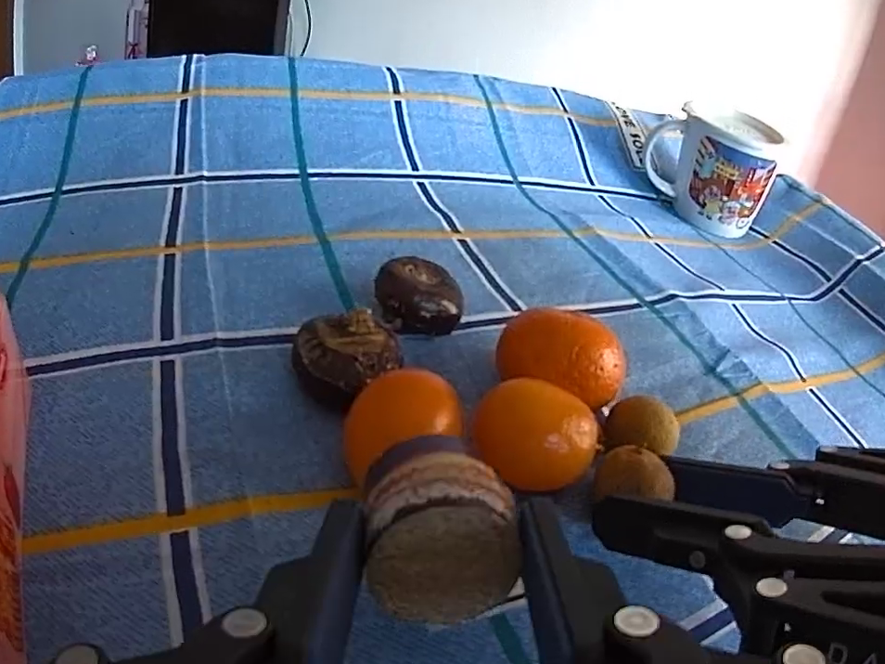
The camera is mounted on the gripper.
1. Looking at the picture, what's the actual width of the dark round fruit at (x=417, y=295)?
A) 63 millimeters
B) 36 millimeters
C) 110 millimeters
B
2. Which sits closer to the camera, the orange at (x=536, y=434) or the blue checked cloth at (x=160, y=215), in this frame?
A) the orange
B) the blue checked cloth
A
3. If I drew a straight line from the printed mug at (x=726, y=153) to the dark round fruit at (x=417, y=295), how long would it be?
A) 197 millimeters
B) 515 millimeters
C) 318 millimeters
C
